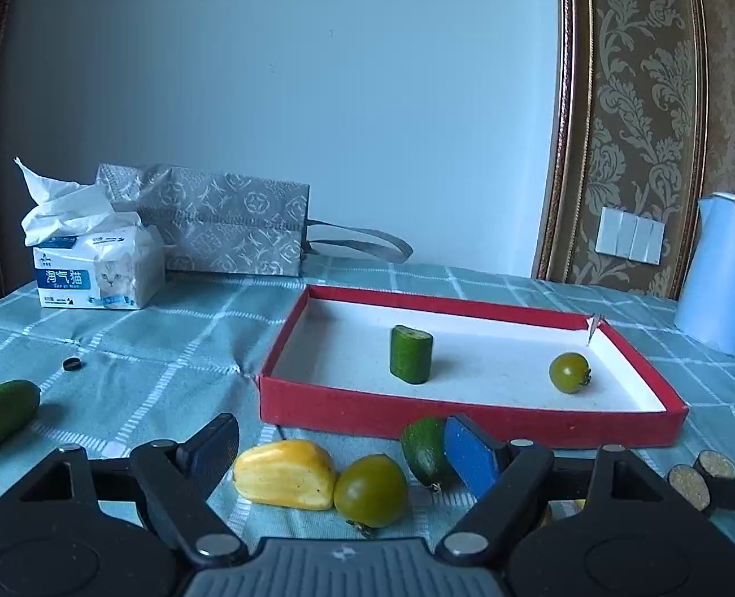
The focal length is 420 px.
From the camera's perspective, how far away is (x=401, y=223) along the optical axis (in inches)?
32.04

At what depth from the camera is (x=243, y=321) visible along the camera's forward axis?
1.287ft

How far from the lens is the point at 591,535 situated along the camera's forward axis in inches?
2.16

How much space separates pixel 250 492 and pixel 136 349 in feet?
0.64

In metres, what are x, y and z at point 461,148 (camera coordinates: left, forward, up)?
(-0.183, 0.768, 0.290)

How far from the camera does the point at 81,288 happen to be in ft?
1.20

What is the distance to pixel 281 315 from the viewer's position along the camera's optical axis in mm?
419

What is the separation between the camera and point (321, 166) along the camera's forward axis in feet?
2.55

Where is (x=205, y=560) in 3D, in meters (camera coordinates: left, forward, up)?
(0.024, 0.051, -0.039)

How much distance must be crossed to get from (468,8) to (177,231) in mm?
679

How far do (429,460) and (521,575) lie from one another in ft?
0.56

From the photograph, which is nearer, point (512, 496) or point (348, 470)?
point (512, 496)

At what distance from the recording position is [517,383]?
336 millimetres

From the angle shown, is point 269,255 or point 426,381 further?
point 269,255

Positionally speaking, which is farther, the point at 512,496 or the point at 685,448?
the point at 685,448

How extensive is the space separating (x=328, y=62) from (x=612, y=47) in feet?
1.85

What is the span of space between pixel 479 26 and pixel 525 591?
2.895ft

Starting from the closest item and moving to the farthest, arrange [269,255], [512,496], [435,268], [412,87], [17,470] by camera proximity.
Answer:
[512,496]
[17,470]
[269,255]
[435,268]
[412,87]

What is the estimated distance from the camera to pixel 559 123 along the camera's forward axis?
661 millimetres

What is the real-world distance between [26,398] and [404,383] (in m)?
0.28

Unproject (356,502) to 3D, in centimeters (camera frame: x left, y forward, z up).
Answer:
(0.4, 17.6, -9.2)

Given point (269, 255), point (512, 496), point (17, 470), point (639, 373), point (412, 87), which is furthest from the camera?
point (412, 87)

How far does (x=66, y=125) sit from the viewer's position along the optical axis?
2.327 feet
